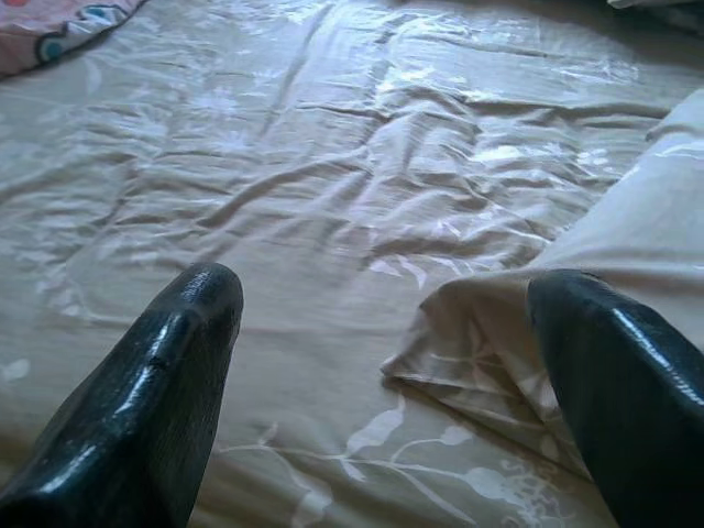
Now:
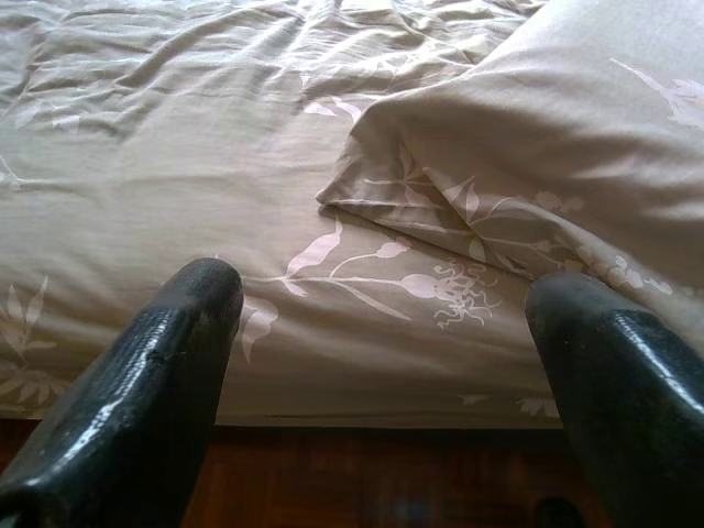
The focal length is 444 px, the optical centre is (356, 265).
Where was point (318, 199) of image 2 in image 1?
[382, 370]
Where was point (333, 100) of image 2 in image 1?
[399, 260]
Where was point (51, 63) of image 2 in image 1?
[139, 198]
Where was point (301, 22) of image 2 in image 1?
[370, 175]
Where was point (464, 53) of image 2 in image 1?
[526, 222]
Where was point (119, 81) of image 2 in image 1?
[197, 222]
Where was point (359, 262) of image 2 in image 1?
[421, 447]
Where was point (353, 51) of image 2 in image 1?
[419, 211]
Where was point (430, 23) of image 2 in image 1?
[492, 188]
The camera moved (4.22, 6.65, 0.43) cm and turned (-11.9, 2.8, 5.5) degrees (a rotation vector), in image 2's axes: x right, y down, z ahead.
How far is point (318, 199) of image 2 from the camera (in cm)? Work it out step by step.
Same point in image 1: (382, 370)
Lens distortion: small
Corrected for the turn = (382, 370) rotated by (11.9, -2.8, -5.5) degrees = (365, 274)
Disparity in y = 274 - 199 = 75 px
Pixels from centre = 274 - 265 = 9 px
Depth = (focal length * move down - pixels from centre * move ahead) / disparity = (444 * 6.65 - 9 * 0.43) / 75 = (2952.6 - 3.87) / 75 = 2948.73 / 75 = 39.3 cm
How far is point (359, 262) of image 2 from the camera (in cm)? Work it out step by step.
Same point in image 1: (421, 447)
Lens distortion: small
Corrected for the turn = (421, 447) rotated by (11.9, -2.8, -5.5) degrees = (408, 340)
Disparity in y = 340 - 262 = 78 px
Pixels from centre = 340 - 265 = 75 px
Depth = (focal length * move down - pixels from centre * move ahead) / disparity = (444 * 6.65 - 75 * 0.43) / 78 = (2952.6 - 32.25) / 78 = 2920.35 / 78 = 37.4 cm
